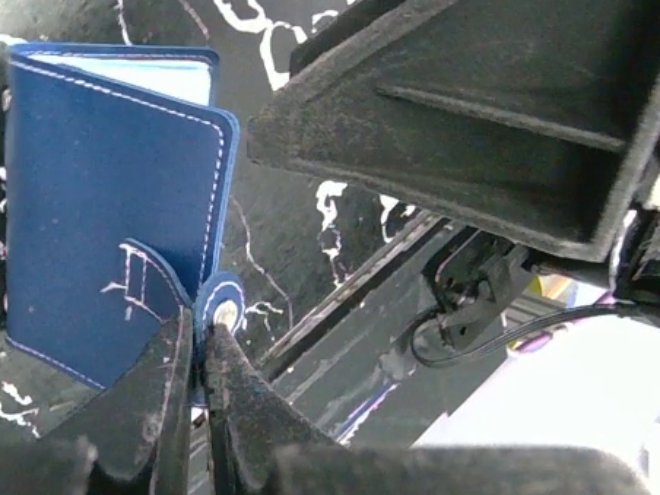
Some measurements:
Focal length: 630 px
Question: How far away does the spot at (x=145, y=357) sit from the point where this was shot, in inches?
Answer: 4.4 in

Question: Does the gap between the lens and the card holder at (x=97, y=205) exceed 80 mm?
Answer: yes

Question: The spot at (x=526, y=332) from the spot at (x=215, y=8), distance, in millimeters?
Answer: 313 mm

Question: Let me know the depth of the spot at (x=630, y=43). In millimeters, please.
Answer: 130 mm

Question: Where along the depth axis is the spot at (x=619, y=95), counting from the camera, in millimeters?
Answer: 133 mm

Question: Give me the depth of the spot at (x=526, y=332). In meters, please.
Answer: 0.456 m

